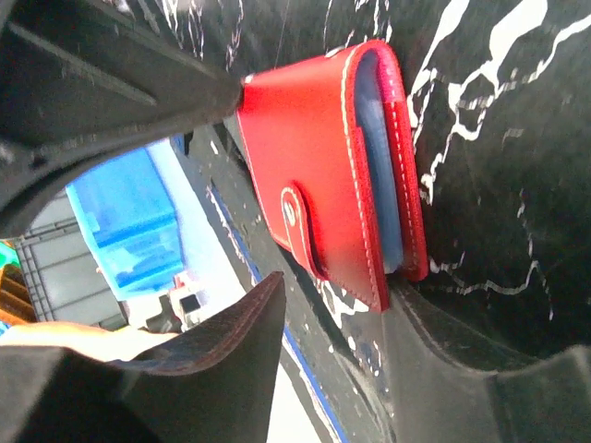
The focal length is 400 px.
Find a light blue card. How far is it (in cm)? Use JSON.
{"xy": [378, 157], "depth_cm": 11.7}
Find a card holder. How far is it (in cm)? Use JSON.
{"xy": [315, 149], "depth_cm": 12.9}
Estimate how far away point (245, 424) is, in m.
0.094
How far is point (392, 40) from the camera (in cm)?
10.8
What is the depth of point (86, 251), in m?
2.063
